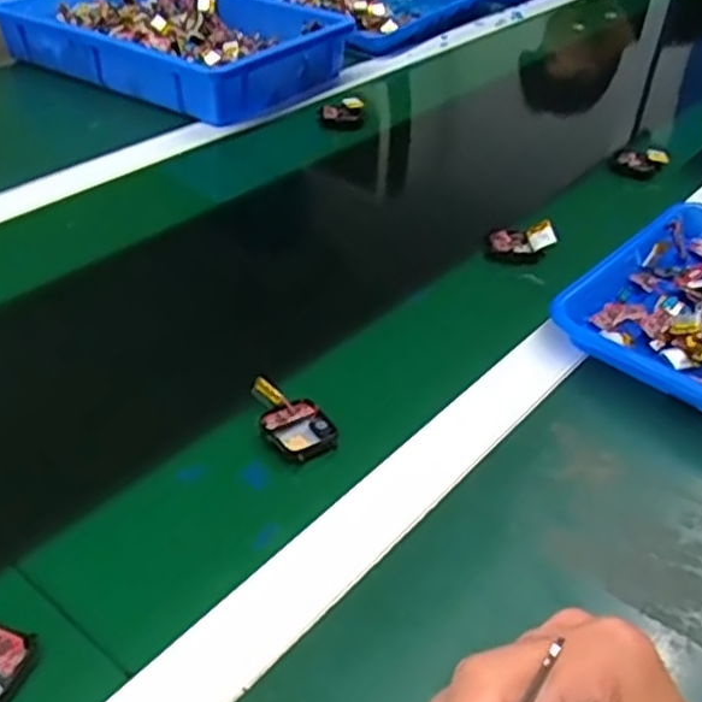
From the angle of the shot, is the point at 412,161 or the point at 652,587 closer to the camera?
the point at 652,587

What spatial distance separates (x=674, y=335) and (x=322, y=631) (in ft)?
1.078

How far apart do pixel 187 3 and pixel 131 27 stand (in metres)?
0.115

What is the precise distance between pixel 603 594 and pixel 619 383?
180 millimetres

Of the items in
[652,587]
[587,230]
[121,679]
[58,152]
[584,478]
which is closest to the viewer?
[121,679]

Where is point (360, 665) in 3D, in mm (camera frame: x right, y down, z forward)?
(4, 145, 365)

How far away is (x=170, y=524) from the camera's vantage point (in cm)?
42.5

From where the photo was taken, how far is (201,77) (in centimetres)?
79.1

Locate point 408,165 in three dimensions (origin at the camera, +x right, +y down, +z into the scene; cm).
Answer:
(19.5, -62.3, 270.4)

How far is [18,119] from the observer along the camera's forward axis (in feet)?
2.818

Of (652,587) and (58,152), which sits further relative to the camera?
(58,152)

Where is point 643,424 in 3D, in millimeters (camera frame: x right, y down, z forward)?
(190, 48, 517)

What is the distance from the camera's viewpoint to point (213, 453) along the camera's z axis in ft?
1.581

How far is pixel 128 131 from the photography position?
82.4 centimetres

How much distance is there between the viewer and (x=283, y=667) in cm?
36.0

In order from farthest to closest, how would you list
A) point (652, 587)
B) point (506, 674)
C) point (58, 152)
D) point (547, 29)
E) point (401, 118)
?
point (401, 118)
point (547, 29)
point (58, 152)
point (652, 587)
point (506, 674)

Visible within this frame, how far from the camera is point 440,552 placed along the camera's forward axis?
0.417 m

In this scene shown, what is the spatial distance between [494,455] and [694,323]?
0.183m

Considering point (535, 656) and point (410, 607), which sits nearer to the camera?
point (535, 656)

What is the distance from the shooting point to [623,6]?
5.825 feet

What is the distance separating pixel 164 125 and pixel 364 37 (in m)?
0.320

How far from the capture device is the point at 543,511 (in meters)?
0.445

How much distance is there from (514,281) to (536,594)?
0.294 m
